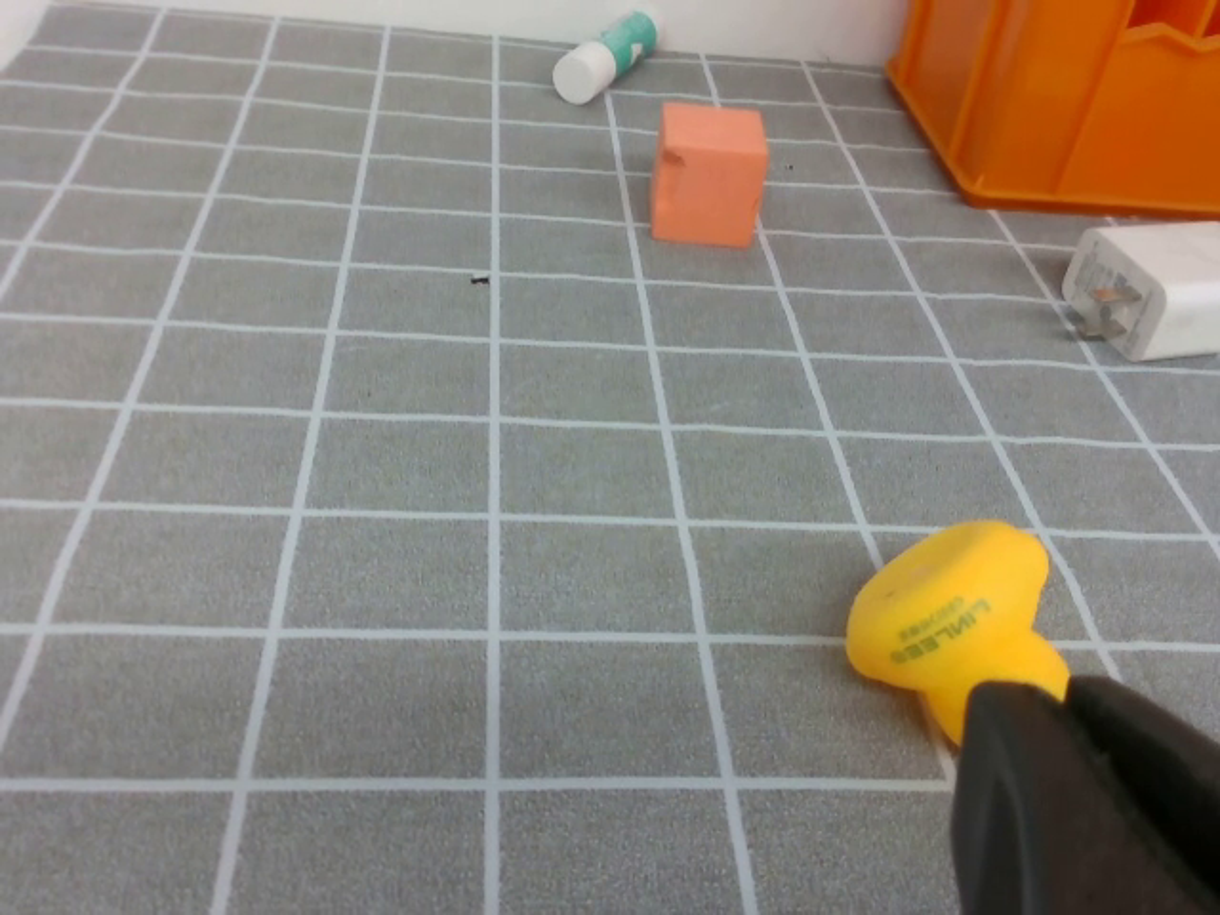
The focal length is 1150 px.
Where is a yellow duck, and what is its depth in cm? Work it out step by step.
Location: (948, 607)
Opposite edges: (863, 676), (1039, 598)
Size in pixels = √((1039 − 863)² + (676 − 598)²) = 193 px
Actual size ≈ 4.0 cm
Depth = focal length × actual size / size in pixels = 1150 × 4.0 / 193 = 23.8 cm
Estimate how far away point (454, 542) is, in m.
0.286
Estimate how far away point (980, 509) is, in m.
0.317
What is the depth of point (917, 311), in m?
0.396
